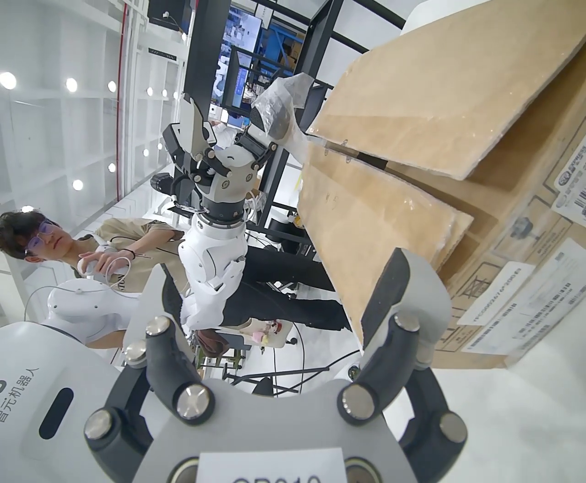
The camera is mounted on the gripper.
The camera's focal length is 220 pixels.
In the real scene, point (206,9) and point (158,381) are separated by 830 mm, point to point.
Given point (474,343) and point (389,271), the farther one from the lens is point (474,343).
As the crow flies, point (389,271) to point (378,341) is 31 mm.
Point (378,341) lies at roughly 74 mm from the camera.
